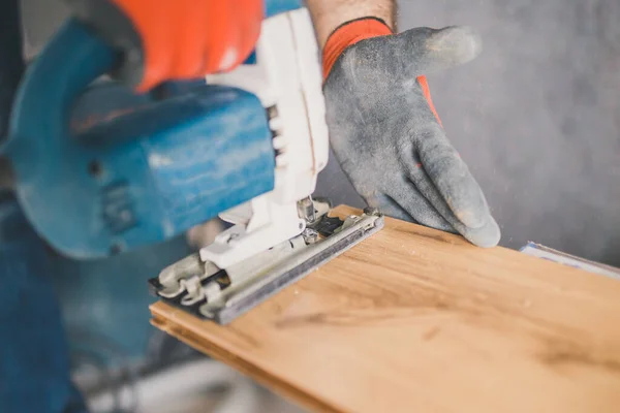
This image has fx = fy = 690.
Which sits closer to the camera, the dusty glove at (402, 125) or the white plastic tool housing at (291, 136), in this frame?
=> The white plastic tool housing.
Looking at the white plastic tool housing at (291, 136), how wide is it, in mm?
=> About 79 mm across.
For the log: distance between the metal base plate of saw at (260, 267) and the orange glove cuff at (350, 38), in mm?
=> Around 197 mm.
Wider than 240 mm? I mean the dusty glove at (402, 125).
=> nope
